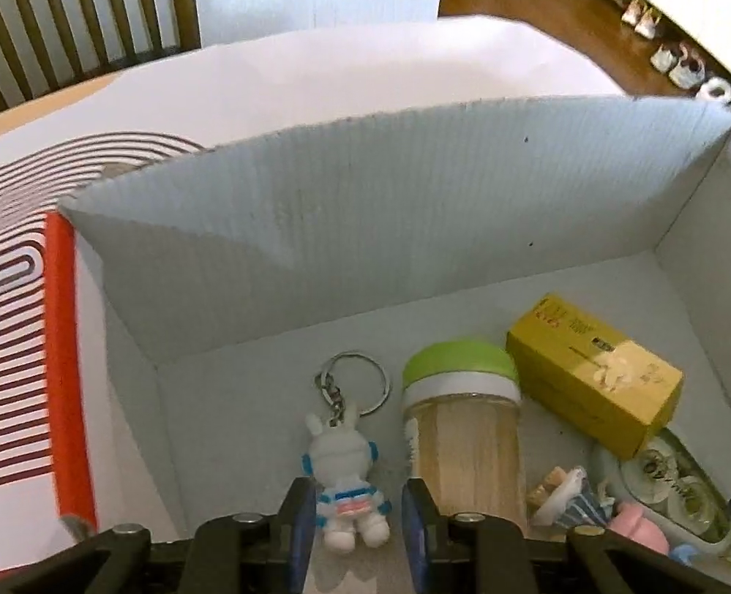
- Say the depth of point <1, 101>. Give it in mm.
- It's roughly 807 mm from the lens.
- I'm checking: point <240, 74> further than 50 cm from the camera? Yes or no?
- no
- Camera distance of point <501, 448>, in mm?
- The camera is 185 mm from point <501, 448>.
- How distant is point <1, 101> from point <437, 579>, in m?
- Just about 1.080 m.
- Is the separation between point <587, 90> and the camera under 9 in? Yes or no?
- no
